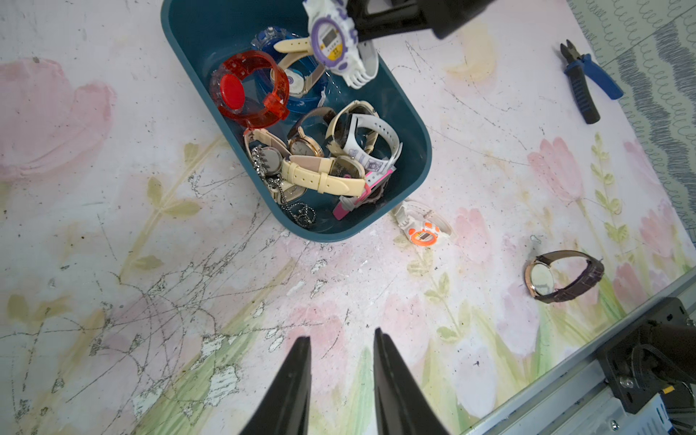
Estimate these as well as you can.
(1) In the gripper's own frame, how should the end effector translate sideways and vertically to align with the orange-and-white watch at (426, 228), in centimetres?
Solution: You'd move 8.6 centimetres to the right and 3.9 centimetres down.
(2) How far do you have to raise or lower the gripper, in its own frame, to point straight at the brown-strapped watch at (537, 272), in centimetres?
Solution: For the arm to point straight at the brown-strapped watch at (537, 272), its up/down shift in gripper coordinates is 12.0 centimetres down.
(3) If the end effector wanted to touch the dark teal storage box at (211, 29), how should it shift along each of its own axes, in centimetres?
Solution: In the end effector's own frame, reaching the dark teal storage box at (211, 29) takes a move of 13.0 centimetres to the left, 13.0 centimetres up and 22.9 centimetres forward.
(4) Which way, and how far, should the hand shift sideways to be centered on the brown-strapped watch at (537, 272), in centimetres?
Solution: It's 25.2 centimetres to the right.
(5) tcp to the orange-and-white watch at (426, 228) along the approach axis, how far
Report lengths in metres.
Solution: The orange-and-white watch at (426, 228) is 0.153 metres ahead.
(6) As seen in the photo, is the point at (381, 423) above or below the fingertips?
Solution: The point at (381, 423) appears below the fingertips in the photo.
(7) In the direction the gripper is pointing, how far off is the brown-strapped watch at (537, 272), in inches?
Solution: Estimated 7.3 inches.
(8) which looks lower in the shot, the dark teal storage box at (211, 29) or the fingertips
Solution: In the shot, the fingertips appear lower than the dark teal storage box at (211, 29).
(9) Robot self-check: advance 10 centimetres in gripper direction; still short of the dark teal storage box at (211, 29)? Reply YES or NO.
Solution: YES
